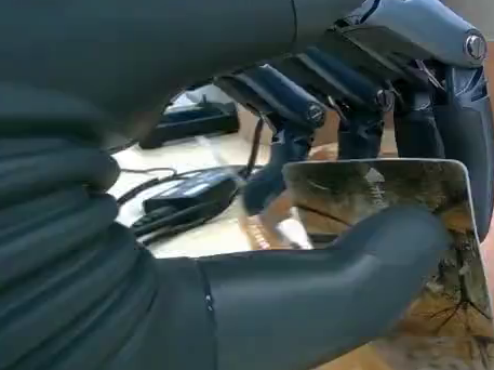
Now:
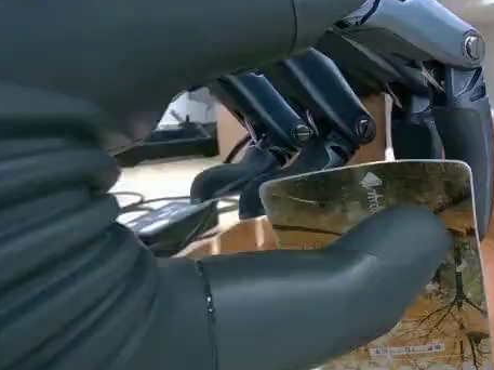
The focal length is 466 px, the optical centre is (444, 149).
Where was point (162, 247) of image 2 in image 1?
[202, 208]
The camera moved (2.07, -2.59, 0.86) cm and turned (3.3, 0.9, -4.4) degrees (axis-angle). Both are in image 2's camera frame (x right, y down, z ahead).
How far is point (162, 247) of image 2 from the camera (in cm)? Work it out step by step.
In image 1: (202, 208)
Lens distortion: small
Without the rotation = (202, 208) rotated by (-3.3, -0.9, 4.4) degrees = (186, 217)
Disparity in y = 217 - 247 = -30 px
Pixels from centre = 217 - 149 = 68 px
Depth = (focal length * move down - pixels from centre * move ahead) / disparity = (466 * (-2.59) - 68 * 0.86) / (-30) = (-1206.94 - 58.48) / (-30) = -1265.42 / (-30) = 42.2 cm
